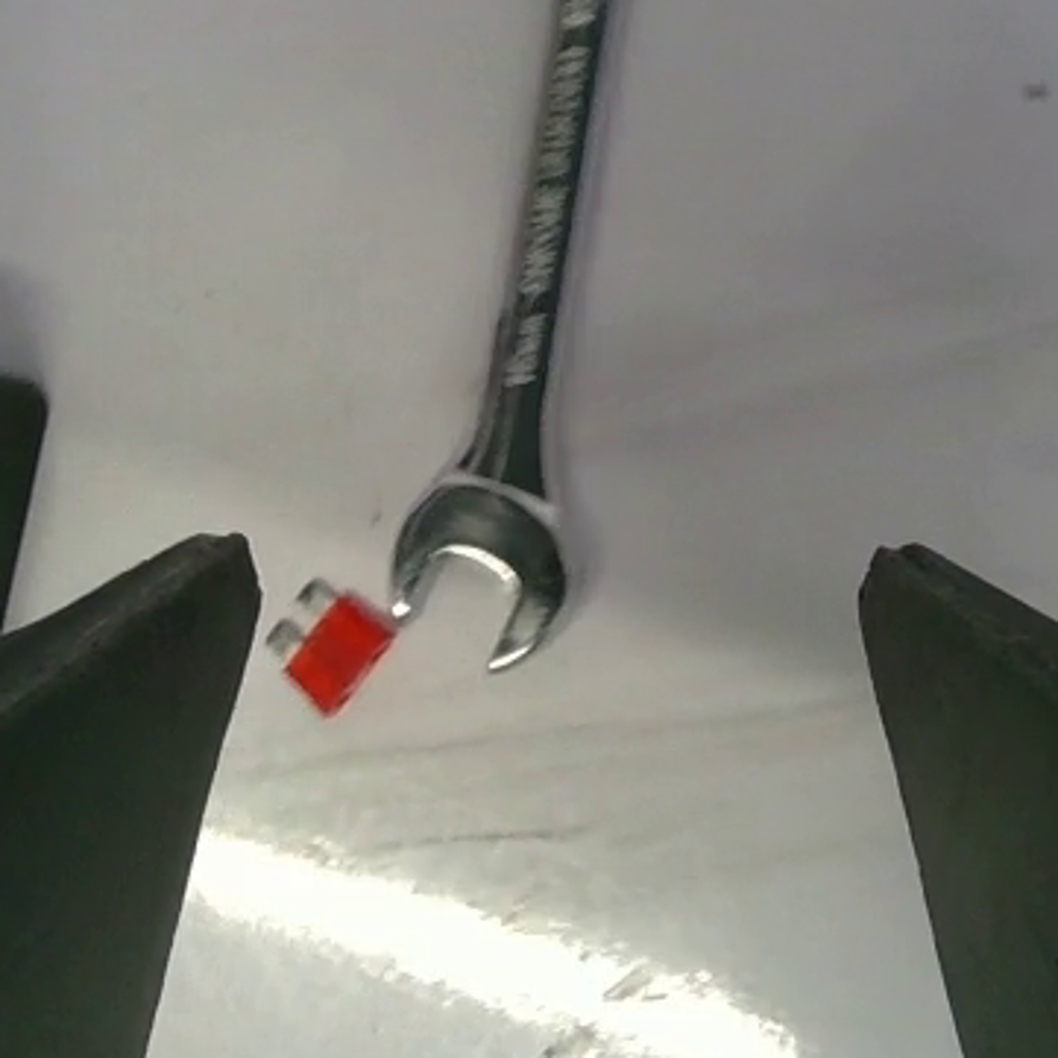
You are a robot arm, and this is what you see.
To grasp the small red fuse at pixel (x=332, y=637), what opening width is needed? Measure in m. 0.018 m
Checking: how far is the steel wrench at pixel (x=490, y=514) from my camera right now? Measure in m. 0.199 m
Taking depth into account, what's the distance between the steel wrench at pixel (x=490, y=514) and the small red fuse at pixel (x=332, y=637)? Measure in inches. 1.5 in
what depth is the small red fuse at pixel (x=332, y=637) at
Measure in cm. 20.7 cm
